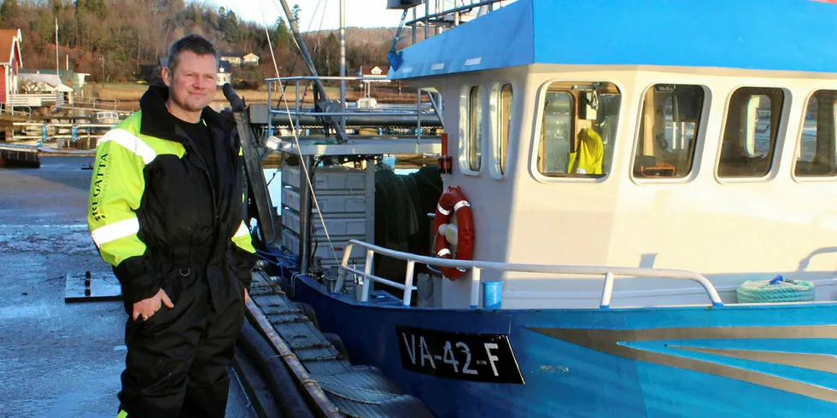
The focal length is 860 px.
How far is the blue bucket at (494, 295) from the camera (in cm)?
504.7
